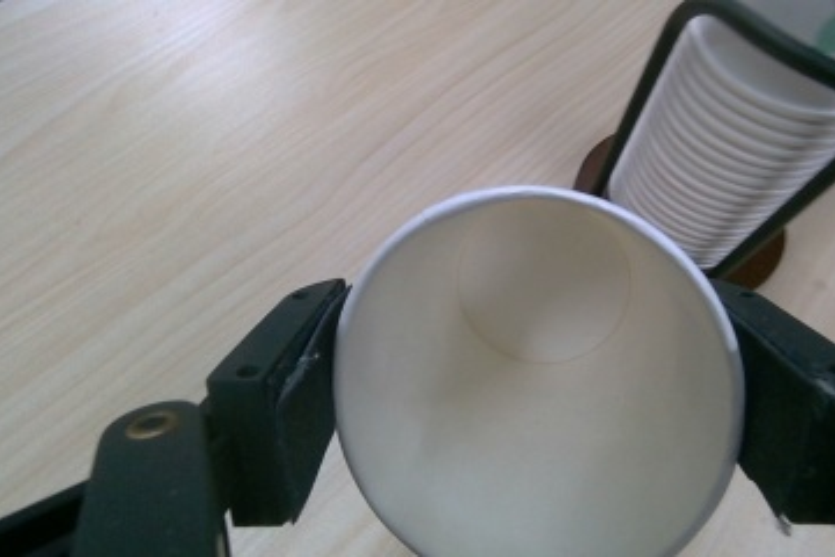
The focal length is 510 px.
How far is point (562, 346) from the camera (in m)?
0.136
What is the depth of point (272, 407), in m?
0.067
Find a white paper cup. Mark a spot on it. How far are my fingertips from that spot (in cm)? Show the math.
Where the fingertips would meet: pixel (511, 312), depth ≈ 11.4 cm
White paper cup: pixel (539, 370), depth ≈ 13.3 cm
Forward = object depth - fingertip depth = 13.3 - 11.4 = 1.9 cm
Right of the fingertips ≈ 0.9 cm
Down from the fingertips ≈ 1.7 cm
Straight-line distance = √(forward² + right² + down²) = √(1.9² + 0.9² + 1.7²) = 2.7 cm
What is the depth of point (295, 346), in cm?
7.5
